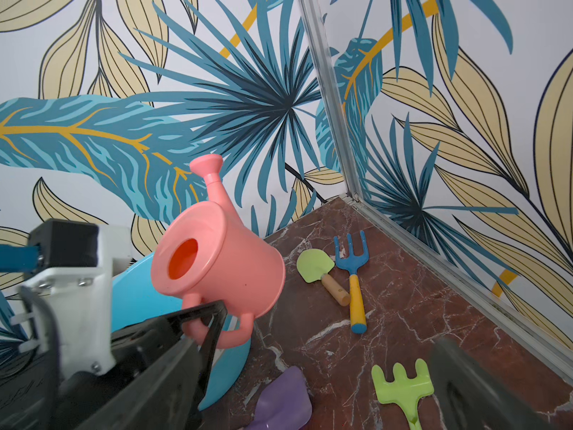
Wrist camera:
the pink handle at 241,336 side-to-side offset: 3.2 inches left
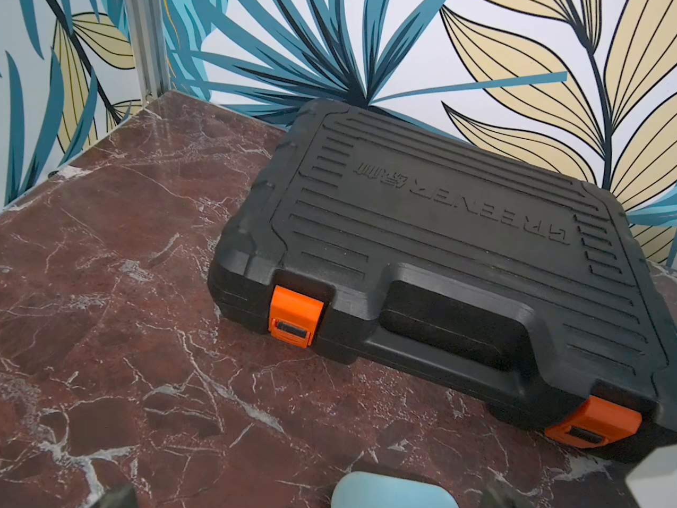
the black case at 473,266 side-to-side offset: 5.2 inches right
